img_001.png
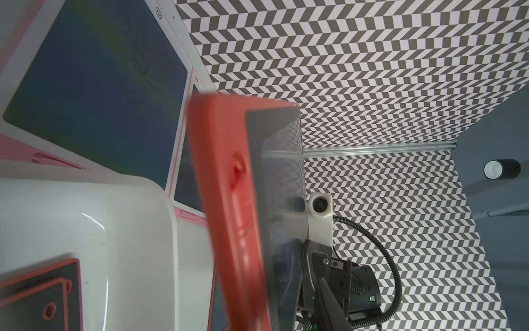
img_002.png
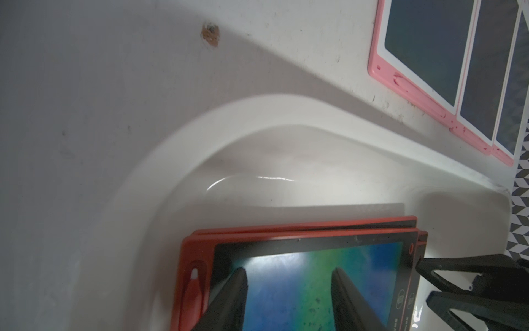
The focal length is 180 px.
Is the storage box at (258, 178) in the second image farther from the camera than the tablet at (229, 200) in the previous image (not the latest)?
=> Yes.
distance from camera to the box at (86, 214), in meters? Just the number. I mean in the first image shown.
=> 0.181
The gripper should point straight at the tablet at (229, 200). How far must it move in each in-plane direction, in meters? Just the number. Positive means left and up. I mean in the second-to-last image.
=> +0.013, +0.060
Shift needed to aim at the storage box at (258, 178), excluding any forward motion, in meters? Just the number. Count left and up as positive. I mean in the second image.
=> +0.012, +0.030
